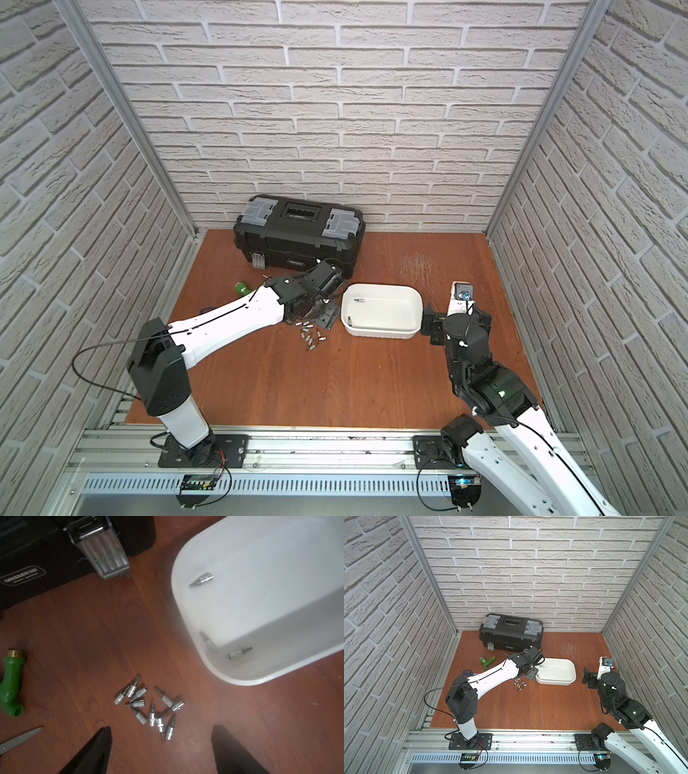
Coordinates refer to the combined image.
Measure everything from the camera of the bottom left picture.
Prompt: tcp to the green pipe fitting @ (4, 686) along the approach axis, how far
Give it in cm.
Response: 12.8

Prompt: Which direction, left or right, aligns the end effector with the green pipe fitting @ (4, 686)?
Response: left

